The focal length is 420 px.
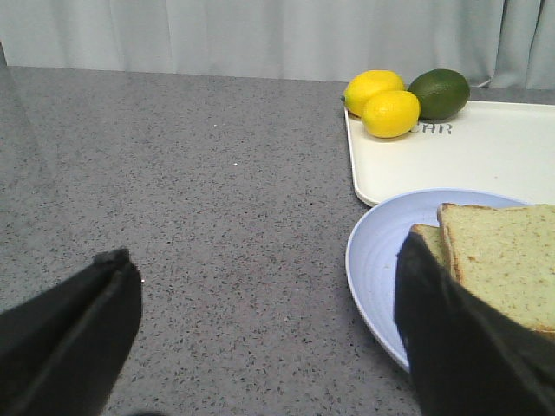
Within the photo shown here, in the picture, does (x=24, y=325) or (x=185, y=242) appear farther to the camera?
(x=185, y=242)

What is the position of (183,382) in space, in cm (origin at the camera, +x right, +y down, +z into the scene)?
(-6.1, 12.5, 27.6)

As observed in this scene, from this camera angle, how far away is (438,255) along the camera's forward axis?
33.8cm

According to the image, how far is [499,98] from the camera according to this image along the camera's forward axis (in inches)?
26.75

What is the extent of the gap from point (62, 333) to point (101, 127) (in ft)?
1.76

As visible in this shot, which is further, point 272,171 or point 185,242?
point 272,171

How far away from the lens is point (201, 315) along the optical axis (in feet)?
1.05

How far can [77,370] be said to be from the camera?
7.8cm

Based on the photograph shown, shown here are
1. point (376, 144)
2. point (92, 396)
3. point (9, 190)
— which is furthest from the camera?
point (376, 144)

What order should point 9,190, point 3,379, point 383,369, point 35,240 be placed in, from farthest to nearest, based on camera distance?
point 9,190
point 35,240
point 383,369
point 3,379

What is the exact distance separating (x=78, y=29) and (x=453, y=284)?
75.8 cm

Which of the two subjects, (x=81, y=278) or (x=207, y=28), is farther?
(x=207, y=28)

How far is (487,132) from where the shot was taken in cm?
57.4

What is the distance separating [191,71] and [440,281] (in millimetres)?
694

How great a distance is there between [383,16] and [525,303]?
20.03 inches

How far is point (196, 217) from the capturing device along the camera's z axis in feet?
1.36

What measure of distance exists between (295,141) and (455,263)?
0.913 ft

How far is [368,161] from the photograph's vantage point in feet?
1.66

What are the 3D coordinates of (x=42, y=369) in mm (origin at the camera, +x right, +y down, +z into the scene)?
(-38, 29, 69)

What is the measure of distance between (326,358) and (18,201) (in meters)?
0.34

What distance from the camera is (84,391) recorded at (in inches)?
3.21

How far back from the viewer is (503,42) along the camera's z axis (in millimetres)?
665

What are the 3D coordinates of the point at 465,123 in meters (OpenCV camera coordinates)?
(0.258, -0.090, 0.591)
